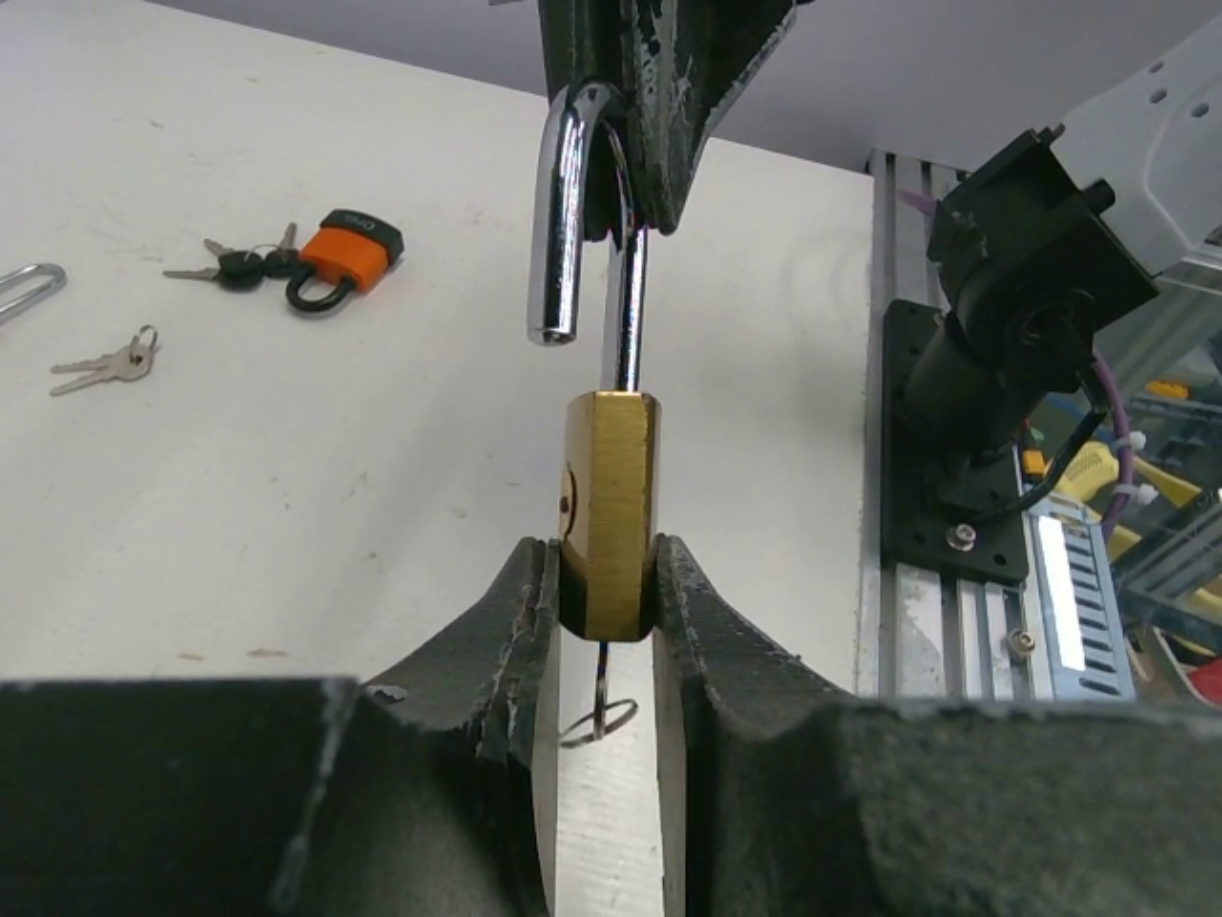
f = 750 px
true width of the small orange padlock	4.4 centimeters
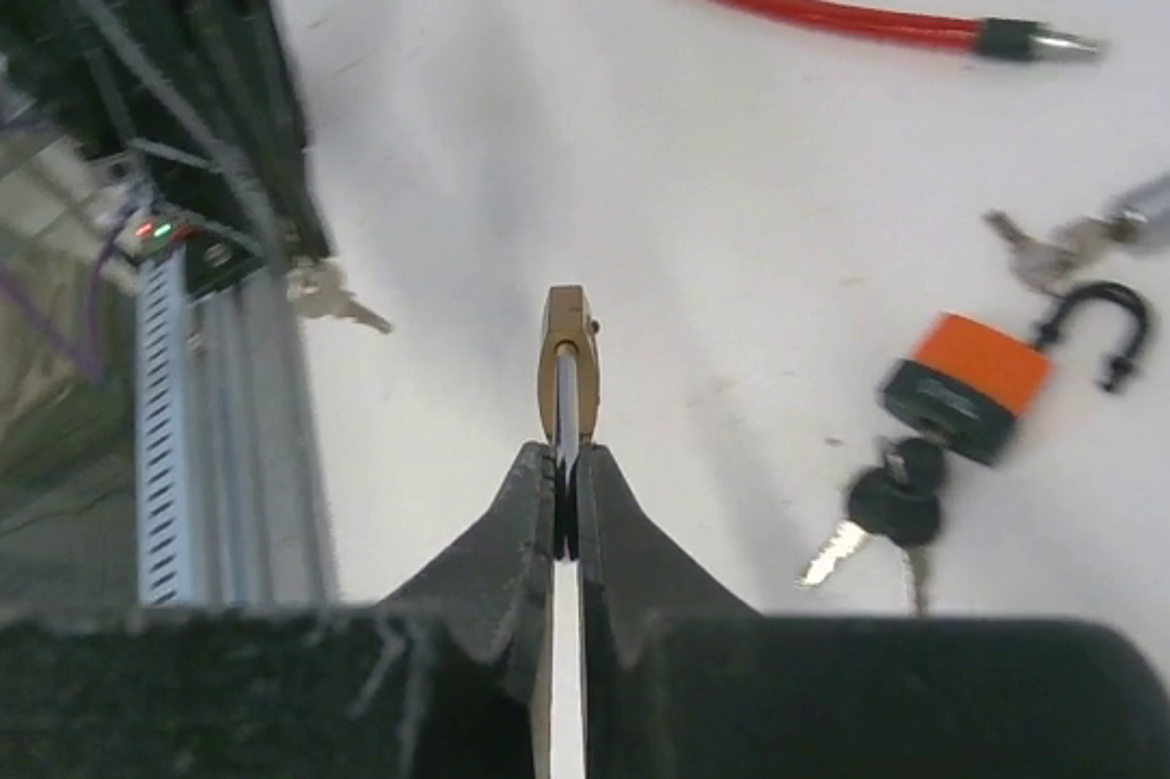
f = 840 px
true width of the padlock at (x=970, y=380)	4.1 centimeters
